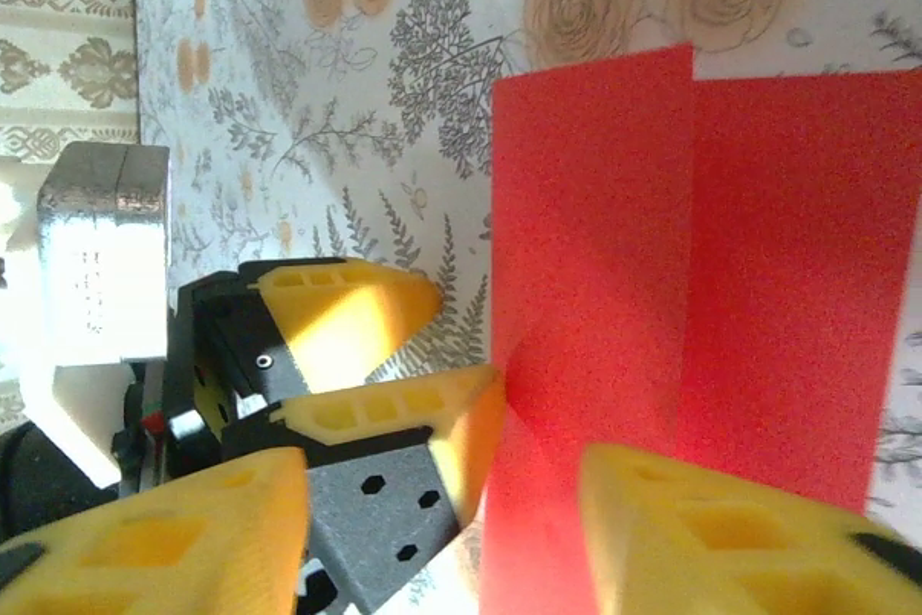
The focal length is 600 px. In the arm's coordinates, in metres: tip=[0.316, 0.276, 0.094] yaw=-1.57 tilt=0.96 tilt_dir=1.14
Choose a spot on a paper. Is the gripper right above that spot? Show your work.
Paper: pixel (708, 296)
Going straight down, the gripper lands at: (642, 398)
Offset right in the picture ≈ 0.000 m
Offset up in the picture ≈ 0.019 m
Picture right, in the arm's axes = (cos(yaw), sin(yaw)) = (cos(-1.57), sin(-1.57)) = (0.001, -1.000)
Picture up, in the arm's axes = (-sin(yaw), cos(yaw)) = (1.000, 0.001)
Move = offset right × picture right + offset up × picture up = 0.000 × (0.001, -1.000) + 0.019 × (1.000, 0.001) = (0.019, 0.000) m
New position = tip + move = (0.316, 0.276) + (0.019, 0.000) = (0.335, 0.276) m
Length of the move = √(0.019² + 0.000²) = 0.019 m
Lined up (within 0.02 m)? 0.019 < 0.02, so yes
